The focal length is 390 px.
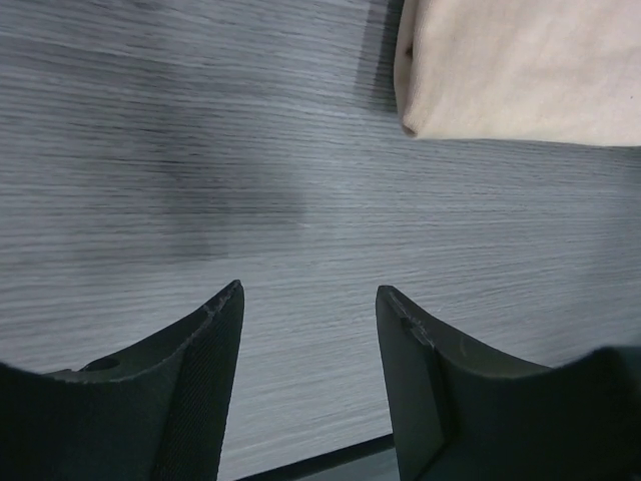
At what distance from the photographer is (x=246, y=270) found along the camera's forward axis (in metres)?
0.171

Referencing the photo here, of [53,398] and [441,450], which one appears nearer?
[53,398]

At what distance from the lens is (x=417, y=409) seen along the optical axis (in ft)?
0.299

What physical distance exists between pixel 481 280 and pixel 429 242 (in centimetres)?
6.2

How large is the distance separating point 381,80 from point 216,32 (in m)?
0.065

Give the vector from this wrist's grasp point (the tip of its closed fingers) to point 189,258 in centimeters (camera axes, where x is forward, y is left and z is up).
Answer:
(0.8, 4.9, 1.2)

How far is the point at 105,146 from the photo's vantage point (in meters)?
0.126

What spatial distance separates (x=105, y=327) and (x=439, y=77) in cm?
15.9

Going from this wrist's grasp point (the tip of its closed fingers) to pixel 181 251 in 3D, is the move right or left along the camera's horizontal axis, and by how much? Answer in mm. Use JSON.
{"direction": "left", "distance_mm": 52}

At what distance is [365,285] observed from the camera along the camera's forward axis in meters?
0.206

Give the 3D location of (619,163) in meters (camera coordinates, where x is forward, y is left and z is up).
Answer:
(0.252, -0.193, 0.051)

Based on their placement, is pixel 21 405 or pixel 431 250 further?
pixel 431 250

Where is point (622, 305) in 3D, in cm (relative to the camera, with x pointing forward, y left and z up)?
(36.2, -28.1, -5.8)

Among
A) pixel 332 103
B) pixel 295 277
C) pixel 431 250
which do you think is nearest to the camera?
pixel 332 103

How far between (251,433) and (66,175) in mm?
171

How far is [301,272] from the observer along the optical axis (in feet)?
0.606

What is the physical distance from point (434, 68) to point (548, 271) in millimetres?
202

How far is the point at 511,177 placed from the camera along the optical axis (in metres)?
0.214

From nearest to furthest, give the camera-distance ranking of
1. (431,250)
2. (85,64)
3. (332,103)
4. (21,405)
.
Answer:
(21,405) < (85,64) < (332,103) < (431,250)

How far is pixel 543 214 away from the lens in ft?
0.796

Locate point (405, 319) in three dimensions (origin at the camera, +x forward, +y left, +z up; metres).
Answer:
(0.104, -0.022, -0.020)

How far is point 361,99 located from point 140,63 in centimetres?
8.0

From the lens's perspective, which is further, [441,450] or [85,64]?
[85,64]

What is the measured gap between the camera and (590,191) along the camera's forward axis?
0.829ft

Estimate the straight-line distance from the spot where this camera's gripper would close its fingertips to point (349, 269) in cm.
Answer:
5.0

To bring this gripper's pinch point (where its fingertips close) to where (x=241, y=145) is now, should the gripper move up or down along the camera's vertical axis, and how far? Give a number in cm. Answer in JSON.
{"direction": "up", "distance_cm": 5.4}

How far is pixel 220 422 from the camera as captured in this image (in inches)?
4.34
